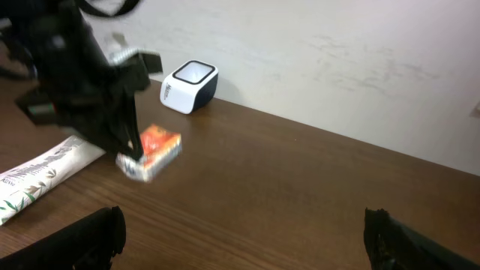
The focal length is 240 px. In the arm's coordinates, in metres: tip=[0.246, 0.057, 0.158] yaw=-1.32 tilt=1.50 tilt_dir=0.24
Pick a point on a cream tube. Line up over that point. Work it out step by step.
Cream tube: pixel (32, 178)
Spot straight below the gripper: below the image
Error right in the image ~ -0.212 m
Error up in the image ~ 0.145 m
Image right, in the arm's axes = (cos(yaw), sin(yaw)) = (cos(-1.32), sin(-1.32)) = (0.248, -0.969)
Image up, in the arm's axes = (-sin(yaw), cos(yaw)) = (0.969, 0.248)
Move = error right * image right + error up * image up = -0.212 * (0.248, -0.969) + 0.145 * (0.969, 0.248) = (0.088, 0.241) m
Goal = tip + move = (0.246, 0.057) + (0.088, 0.241) = (0.334, 0.298) m
Length of the move = sqrt(0.088**2 + 0.241**2) = 0.257 m
Lined up before moving (within 0.02 m)? 0.257 >= 0.02, so no
